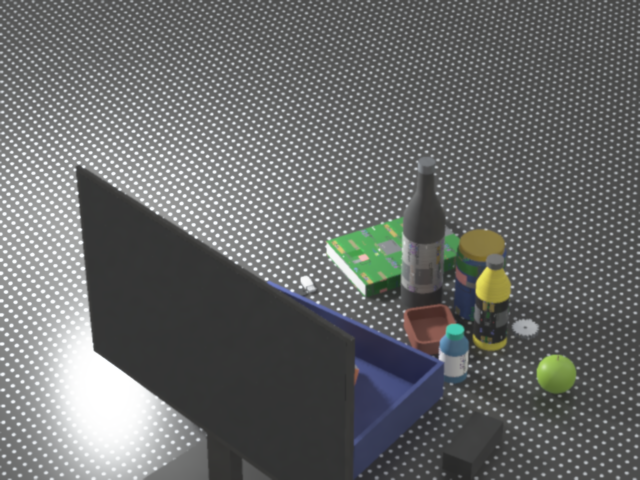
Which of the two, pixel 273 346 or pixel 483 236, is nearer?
pixel 273 346

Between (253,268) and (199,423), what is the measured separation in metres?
0.612

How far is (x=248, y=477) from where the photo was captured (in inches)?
116.36

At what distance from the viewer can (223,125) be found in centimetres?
383.5

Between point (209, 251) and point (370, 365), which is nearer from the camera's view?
point (209, 251)

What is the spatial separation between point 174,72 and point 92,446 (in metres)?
1.213

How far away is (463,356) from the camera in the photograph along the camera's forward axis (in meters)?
3.131

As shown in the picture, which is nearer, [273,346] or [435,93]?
[273,346]

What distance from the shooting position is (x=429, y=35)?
13.589ft

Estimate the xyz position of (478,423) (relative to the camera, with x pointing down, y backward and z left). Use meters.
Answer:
(0.304, -3.021, -0.263)

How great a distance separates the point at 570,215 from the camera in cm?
356.8

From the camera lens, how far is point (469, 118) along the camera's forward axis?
3856mm

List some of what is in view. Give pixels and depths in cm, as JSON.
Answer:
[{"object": "bottle", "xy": [454, 354], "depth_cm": 312.2}]

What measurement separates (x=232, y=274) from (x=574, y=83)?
156.9cm

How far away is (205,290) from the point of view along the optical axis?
2685 millimetres

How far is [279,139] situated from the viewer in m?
3.791

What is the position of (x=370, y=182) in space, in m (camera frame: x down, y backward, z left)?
(-0.116, -3.662, -0.102)

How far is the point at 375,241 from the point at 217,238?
0.308m
